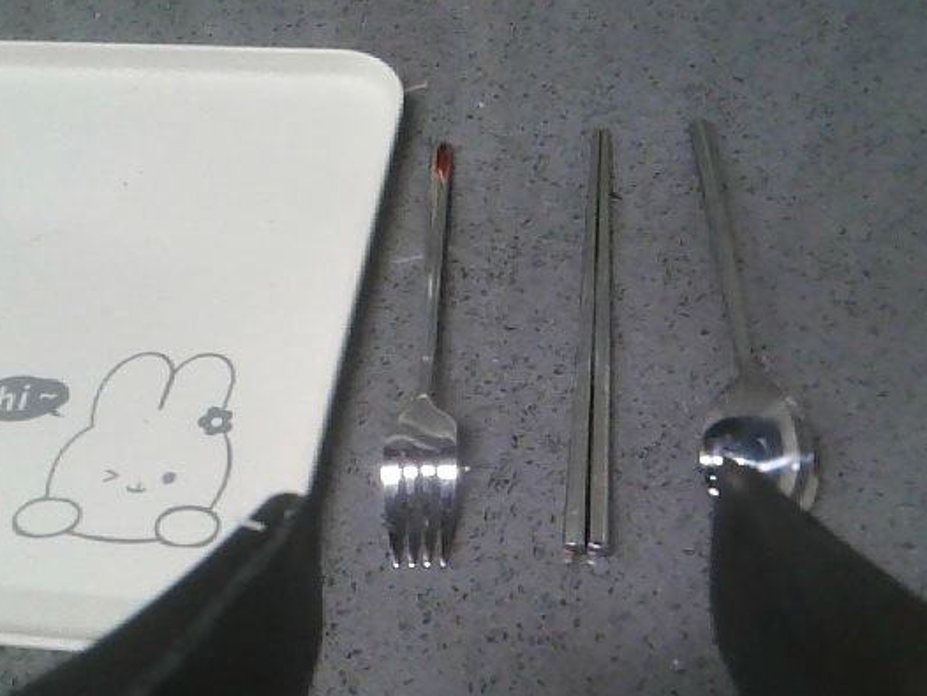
Would the right arm have the shorter reach to the tray at 163,205, if arms stood at the photo's left and right edges?
=> no
Say the tray at 163,205 is blown leftward. Does it drift toward the middle or the edge of the image?
=> the edge
